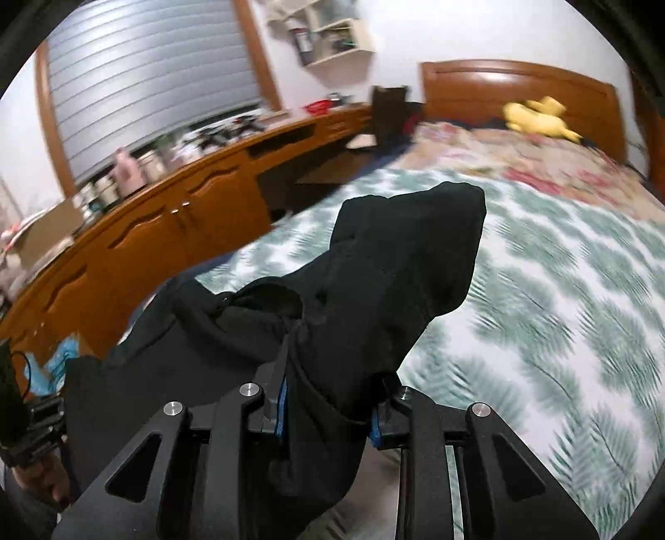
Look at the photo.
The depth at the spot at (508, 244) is 15.5 in.
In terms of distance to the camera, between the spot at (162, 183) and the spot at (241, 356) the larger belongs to the spot at (162, 183).
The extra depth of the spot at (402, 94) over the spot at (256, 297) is 37.0 in.
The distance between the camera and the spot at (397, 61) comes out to 51.6 in.
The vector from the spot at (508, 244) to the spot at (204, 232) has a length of 41.1 in.
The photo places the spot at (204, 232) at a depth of 38.5 in.
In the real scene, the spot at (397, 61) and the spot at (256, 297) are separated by 79.6 in, point to point.
